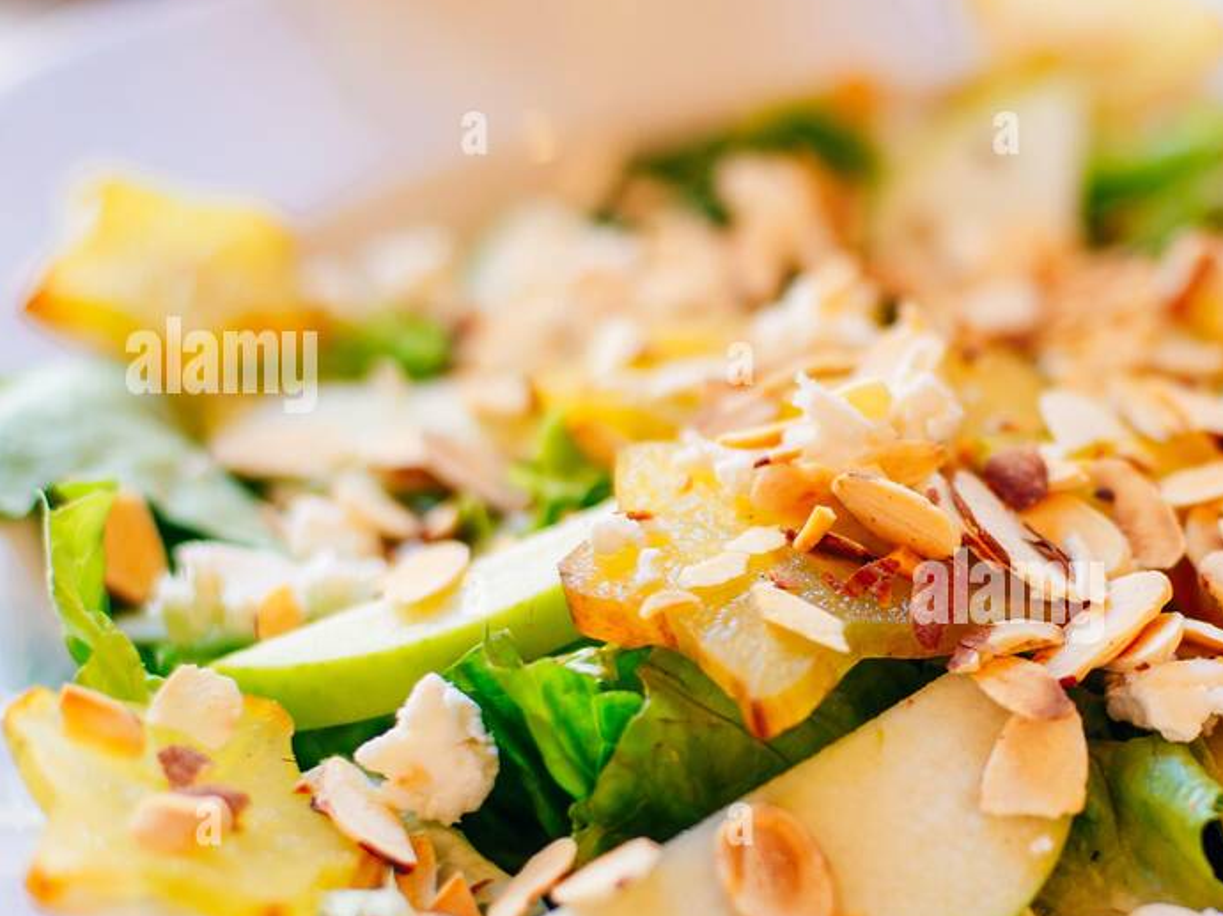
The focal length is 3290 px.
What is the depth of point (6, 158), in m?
0.453
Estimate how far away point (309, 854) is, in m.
0.344
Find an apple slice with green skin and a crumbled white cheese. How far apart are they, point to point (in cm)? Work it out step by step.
Apple slice with green skin: at (860, 835), depth ≈ 34.8 cm
Crumbled white cheese: at (433, 755), depth ≈ 35.3 cm
Offset in the image plane ≈ 4.7 cm
Depth offset = 35.3 − 34.8 = 0.5 cm
Distance = √(offset in the image plane² + depth offset²) = √(4.7² + 0.5²) = 4.7 cm
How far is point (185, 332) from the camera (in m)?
0.432
